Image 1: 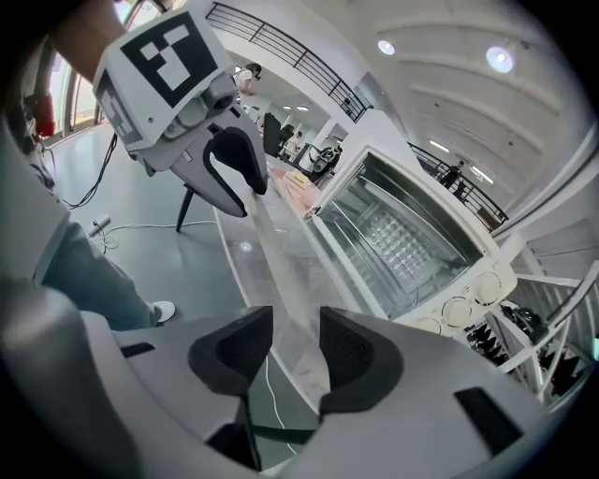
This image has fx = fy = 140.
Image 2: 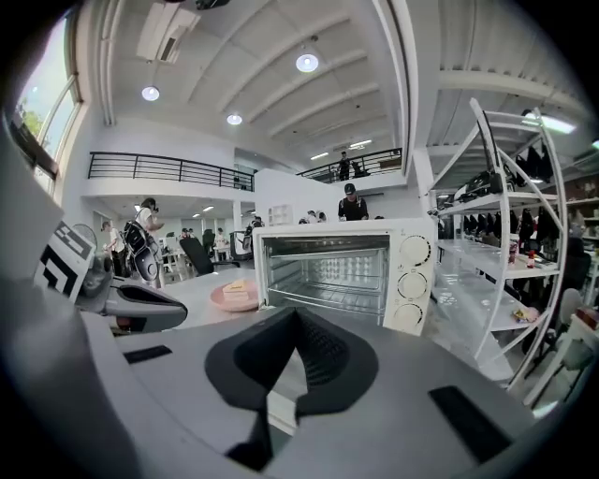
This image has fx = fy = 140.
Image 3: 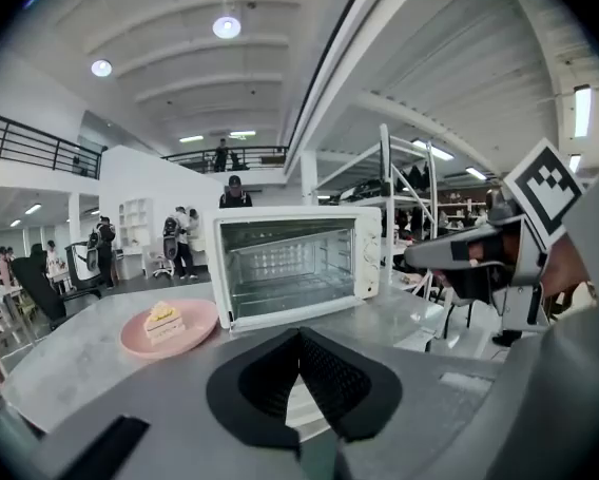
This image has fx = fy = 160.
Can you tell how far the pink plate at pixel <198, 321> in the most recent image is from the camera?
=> 331 mm.
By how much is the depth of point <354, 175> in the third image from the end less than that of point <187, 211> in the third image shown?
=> 2924 mm.
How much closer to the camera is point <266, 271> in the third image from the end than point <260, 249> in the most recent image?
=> 152 mm.
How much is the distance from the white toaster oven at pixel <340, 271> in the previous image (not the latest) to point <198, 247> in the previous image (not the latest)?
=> 1556 mm.
